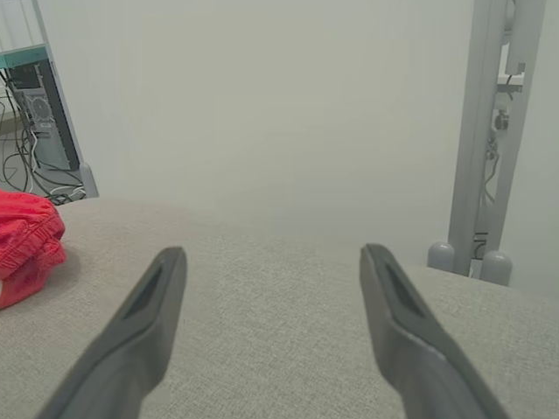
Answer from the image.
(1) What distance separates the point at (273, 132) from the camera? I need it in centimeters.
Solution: 76
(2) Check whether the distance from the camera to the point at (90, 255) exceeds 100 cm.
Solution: no
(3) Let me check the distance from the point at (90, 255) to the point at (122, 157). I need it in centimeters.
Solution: 66
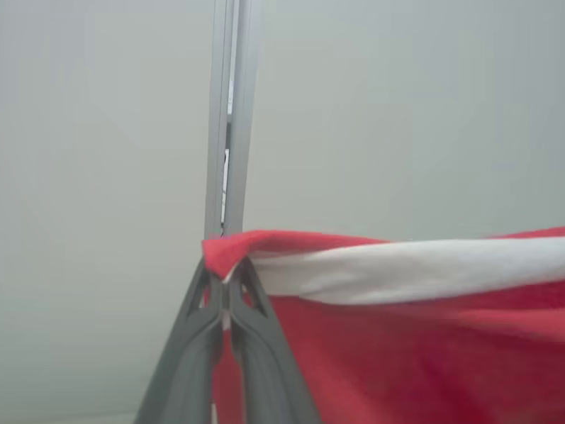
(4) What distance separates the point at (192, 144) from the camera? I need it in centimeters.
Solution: 60
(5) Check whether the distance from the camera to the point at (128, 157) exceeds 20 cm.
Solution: yes
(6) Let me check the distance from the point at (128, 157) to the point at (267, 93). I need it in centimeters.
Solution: 27
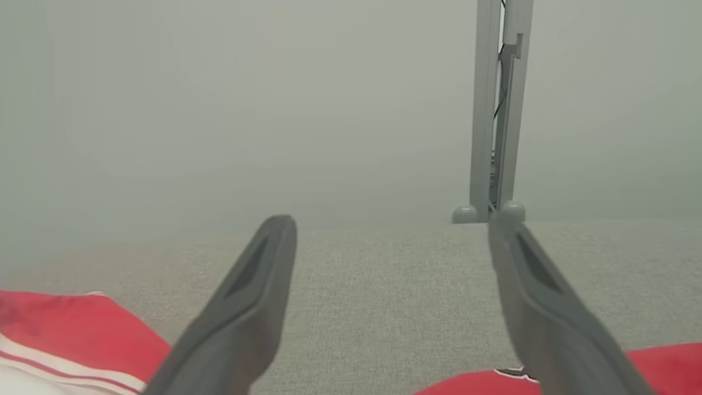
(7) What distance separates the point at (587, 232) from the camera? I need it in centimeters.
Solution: 43
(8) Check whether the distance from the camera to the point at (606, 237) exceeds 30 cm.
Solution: yes
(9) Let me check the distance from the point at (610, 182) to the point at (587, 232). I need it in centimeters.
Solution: 35
